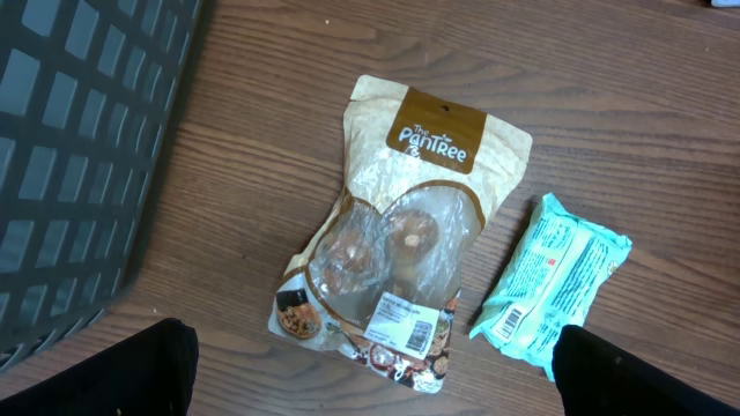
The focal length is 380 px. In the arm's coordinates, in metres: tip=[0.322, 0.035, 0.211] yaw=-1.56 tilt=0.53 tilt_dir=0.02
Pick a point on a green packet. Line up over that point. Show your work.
Green packet: pixel (571, 252)
Going straight down, the gripper lands at: (370, 273)
Gap right in the image ≈ 0.151 m
Gap up in the image ≈ 0.016 m
Image right, in the arm's axes = (cos(yaw), sin(yaw)) = (cos(-1.56), sin(-1.56)) = (0.011, -1.000)
Image up, in the arm's axes = (-sin(yaw), cos(yaw)) = (1.000, 0.011)
Move = gap right × image right + gap up × image up = 0.151 × (0.011, -1.000) + 0.016 × (1.000, 0.011) = (0.018, -0.151) m
New position = tip + move = (0.322, 0.035) + (0.018, -0.151) = (0.340, -0.116) m
Length of the move = √(0.018² + (-0.151)²) = 0.152 m
Lined up already (within 0.02 m)? 0.152 ≥ 0.02, so no
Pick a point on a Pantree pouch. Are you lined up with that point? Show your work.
Pantree pouch: pixel (365, 302)
Going straight down, the gripper lands at: (370, 273)
Gap right in the image ≈ -0.004 m
Gap up in the image ≈ -0.021 m
Image right, in the arm's axes = (cos(yaw), sin(yaw)) = (cos(-1.56), sin(-1.56)) = (0.011, -1.000)
Image up, in the arm's axes = (-sin(yaw), cos(yaw)) = (1.000, 0.011)
Move = gap right × image right + gap up × image up = -0.004 × (0.011, -1.000) + (-0.021) × (1.000, 0.011) = (-0.021, 0.004) m
New position = tip + move = (0.322, 0.035) + (-0.021, 0.004) = (0.301, 0.039) m
Length of the move = √((-0.021)² + 0.004²) = 0.021 m
Lined up (within 0.02 m)? 0.021 ≥ 0.02, so no
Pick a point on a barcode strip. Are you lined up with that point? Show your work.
Barcode strip: pixel (422, 328)
Going straight down, the gripper lands at: (370, 273)
Gap right in the image ≈ 0.038 m
Gap up in the image ≈ -0.039 m
Image right, in the arm's axes = (cos(yaw), sin(yaw)) = (cos(-1.56), sin(-1.56)) = (0.011, -1.000)
Image up, in the arm's axes = (-sin(yaw), cos(yaw)) = (1.000, 0.011)
Move = gap right × image right + gap up × image up = 0.038 × (0.011, -1.000) + (-0.039) × (1.000, 0.011) = (-0.039, -0.038) m
New position = tip + move = (0.322, 0.035) + (-0.039, -0.038) = (0.283, -0.003) m
Length of the move = √((-0.039)² + (-0.038)²) = 0.054 m
Lined up (within 0.02 m)? 0.054 ≥ 0.02, so no
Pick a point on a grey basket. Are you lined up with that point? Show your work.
Grey basket: pixel (98, 58)
Going straight down, the gripper lands at: (370, 273)
Gap right in the image ≈ -0.143 m
Gap up in the image ≈ 0.118 m
Image right, in the arm's axes = (cos(yaw), sin(yaw)) = (cos(-1.56), sin(-1.56)) = (0.011, -1.000)
Image up, in the arm's axes = (-sin(yaw), cos(yaw)) = (1.000, 0.011)
Move = gap right × image right + gap up × image up = -0.143 × (0.011, -1.000) + 0.118 × (1.000, 0.011) = (0.116, 0.144) m
New position = tip + move = (0.322, 0.035) + (0.116, 0.144) = (0.438, 0.179) m
Length of the move = √(0.116² + 0.144²) = 0.185 m
Lined up (within 0.02 m)? 0.185 ≥ 0.02, so no
